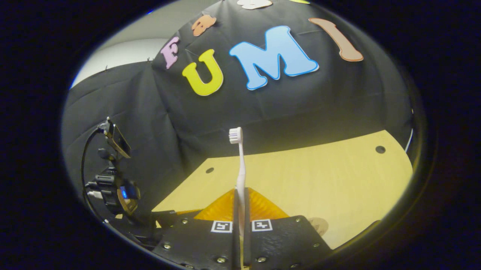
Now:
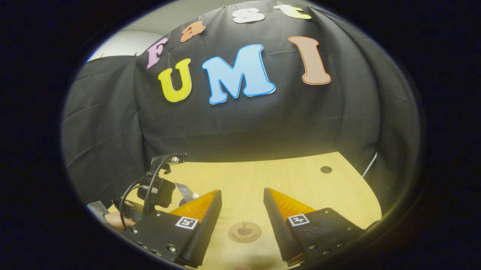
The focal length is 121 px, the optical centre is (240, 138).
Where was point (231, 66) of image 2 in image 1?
[263, 48]
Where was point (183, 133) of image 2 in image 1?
[223, 126]
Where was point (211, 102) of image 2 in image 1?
[249, 88]
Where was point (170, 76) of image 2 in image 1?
[196, 70]
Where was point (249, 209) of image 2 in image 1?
[315, 203]
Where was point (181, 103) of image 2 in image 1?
[214, 95]
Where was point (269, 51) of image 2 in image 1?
[297, 32]
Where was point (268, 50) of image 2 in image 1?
[295, 31]
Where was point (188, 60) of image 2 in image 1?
[211, 50]
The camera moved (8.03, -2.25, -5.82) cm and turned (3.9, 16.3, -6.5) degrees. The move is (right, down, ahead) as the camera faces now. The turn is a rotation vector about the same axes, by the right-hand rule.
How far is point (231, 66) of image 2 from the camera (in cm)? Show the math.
Same point in image 1: (263, 48)
Lens distortion: too large to triangulate
Depth by eye ≈ 52.2 cm
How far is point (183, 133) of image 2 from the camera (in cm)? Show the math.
Same point in image 1: (223, 126)
Lens distortion: small
With the camera's turn undone = (223, 126) rotated by (-3.9, -16.3, 6.5) degrees = (187, 130)
Disparity in x = 187 − 183 = 4 px, too small to triangulate
Depth by eye ≈ 76.9 cm
